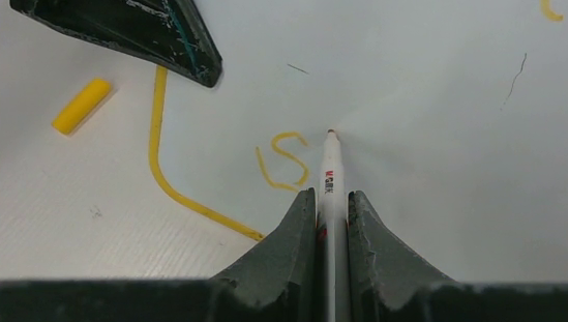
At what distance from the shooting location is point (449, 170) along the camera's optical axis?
196mm

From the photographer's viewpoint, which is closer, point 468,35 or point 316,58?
point 468,35

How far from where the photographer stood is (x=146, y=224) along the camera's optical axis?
28.2 cm

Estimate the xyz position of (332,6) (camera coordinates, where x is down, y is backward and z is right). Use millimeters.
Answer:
(-65, -185, 21)

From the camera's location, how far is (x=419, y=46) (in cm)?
17.8

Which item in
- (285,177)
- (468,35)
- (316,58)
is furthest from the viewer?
(285,177)

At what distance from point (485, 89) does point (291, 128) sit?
3.62 inches

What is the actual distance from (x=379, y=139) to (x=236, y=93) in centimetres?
7.4

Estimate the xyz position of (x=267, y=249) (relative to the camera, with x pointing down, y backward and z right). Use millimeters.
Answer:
(18, -96, -3)

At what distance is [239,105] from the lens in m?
0.226

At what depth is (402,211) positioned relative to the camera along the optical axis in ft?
0.707

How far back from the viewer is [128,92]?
1.021 ft

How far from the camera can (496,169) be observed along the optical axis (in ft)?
0.614

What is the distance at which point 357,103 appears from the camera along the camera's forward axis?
0.200m

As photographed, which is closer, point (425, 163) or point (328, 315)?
point (328, 315)

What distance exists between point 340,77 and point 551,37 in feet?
0.284

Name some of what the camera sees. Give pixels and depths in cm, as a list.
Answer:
- white marker (331,183): 15.8 cm

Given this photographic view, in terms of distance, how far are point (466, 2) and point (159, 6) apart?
12.9cm
